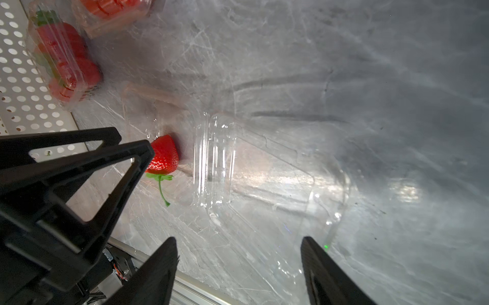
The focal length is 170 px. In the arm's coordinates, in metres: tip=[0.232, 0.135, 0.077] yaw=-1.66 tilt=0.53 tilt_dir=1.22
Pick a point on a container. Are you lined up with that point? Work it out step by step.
Container: pixel (270, 188)
Spot straight below the gripper: (278, 187)
Gap right in the picture ≈ -0.007 m
Gap up in the picture ≈ -0.003 m
Picture right, in the arm's axes = (cos(yaw), sin(yaw)) = (cos(-1.66), sin(-1.66)) = (-0.089, -0.996)
Picture up, in the arm's axes = (-sin(yaw), cos(yaw)) = (0.996, -0.089)
Move = gap right × picture right + gap up × picture up = -0.007 × (-0.089, -0.996) + (-0.003) × (0.996, -0.089) = (-0.002, 0.007) m
Goal = tip + move = (0.232, 0.135) + (-0.002, 0.007) = (0.230, 0.142) m
Distance to move = √((-0.002)² + 0.007²) = 0.007 m
Lined up (within 0.02 m)? 0.007 < 0.02, so yes
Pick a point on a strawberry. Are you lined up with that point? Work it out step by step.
Strawberry: pixel (163, 164)
Spot straight below the gripper: (278, 187)
Gap right in the picture ≈ -0.117 m
Gap up in the picture ≈ 0.005 m
Picture right, in the arm's axes = (cos(yaw), sin(yaw)) = (cos(-1.66), sin(-1.66)) = (-0.089, -0.996)
Picture up, in the arm's axes = (-sin(yaw), cos(yaw)) = (0.996, -0.089)
Move = gap right × picture right + gap up × picture up = -0.117 × (-0.089, -0.996) + 0.005 × (0.996, -0.089) = (0.015, 0.116) m
Goal = tip + move = (0.232, 0.135) + (0.015, 0.116) = (0.247, 0.251) m
Distance to move = √(0.015² + 0.116²) = 0.117 m
Lined up (within 0.02 m)? 0.117 ≥ 0.02, so no
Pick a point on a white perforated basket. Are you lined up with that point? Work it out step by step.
White perforated basket: pixel (46, 119)
Spot straight below the gripper: (278, 187)
Gap right in the picture ≈ -0.401 m
Gap up in the picture ≈ 0.025 m
Picture right, in the arm's axes = (cos(yaw), sin(yaw)) = (cos(-1.66), sin(-1.66)) = (-0.089, -0.996)
Picture up, in the arm's axes = (-sin(yaw), cos(yaw)) = (0.996, -0.089)
Move = gap right × picture right + gap up × picture up = -0.401 × (-0.089, -0.996) + 0.025 × (0.996, -0.089) = (0.061, 0.397) m
Goal = tip + move = (0.232, 0.135) + (0.061, 0.397) = (0.293, 0.532) m
Distance to move = √(0.061² + 0.397²) = 0.402 m
Lined up (within 0.02 m)? 0.402 ≥ 0.02, so no
